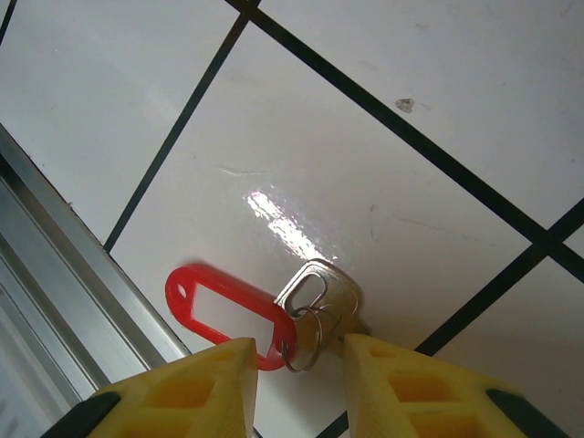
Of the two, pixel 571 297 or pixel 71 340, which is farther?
pixel 71 340

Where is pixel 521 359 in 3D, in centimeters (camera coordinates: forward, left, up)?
(8.4, -5.4, -3.2)

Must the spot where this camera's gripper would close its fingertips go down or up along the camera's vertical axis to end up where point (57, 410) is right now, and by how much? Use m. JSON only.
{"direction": "down", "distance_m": 0.047}

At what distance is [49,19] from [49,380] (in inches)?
5.85

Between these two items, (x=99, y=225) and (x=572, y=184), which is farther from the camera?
(x=99, y=225)

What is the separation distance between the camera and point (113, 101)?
129 mm

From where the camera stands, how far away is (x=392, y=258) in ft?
0.307

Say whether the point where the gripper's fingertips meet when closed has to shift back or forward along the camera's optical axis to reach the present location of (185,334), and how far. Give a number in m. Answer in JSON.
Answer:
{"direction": "forward", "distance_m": 0.030}

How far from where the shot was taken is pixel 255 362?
0.092m

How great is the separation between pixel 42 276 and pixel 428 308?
0.154 meters

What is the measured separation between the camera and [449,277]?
89 millimetres

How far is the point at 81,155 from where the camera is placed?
0.451 ft

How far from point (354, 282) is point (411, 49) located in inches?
2.40

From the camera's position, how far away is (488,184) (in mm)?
83

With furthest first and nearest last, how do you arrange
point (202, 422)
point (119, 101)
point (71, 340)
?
1. point (71, 340)
2. point (119, 101)
3. point (202, 422)

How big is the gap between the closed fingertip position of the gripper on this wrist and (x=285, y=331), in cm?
1.3

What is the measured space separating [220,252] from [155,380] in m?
0.051

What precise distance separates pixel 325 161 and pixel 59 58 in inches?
4.57

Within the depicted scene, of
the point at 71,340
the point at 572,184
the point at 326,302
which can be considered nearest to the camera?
the point at 572,184

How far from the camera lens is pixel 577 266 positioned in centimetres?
7.8

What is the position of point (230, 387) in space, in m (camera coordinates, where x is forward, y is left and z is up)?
(0.067, 0.011, -0.031)

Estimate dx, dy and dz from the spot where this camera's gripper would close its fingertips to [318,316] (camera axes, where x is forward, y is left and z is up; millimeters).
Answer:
(10, -5, 8)

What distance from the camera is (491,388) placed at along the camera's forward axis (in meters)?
0.063

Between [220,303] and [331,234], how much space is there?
4.4cm

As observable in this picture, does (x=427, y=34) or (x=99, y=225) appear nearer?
(x=427, y=34)

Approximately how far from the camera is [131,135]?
126 millimetres

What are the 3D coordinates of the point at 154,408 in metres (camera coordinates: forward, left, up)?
(0.061, 0.023, -0.032)
